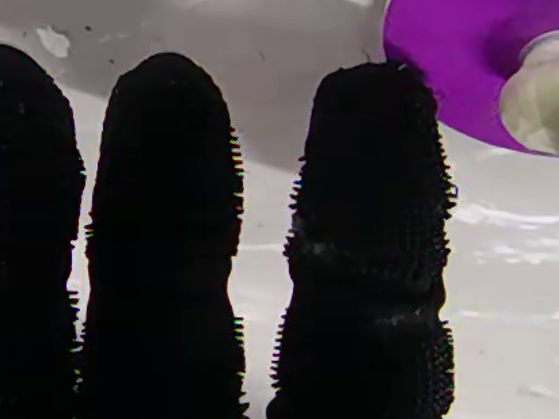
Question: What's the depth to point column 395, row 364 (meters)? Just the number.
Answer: 0.101

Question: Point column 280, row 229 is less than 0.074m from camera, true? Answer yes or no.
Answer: No

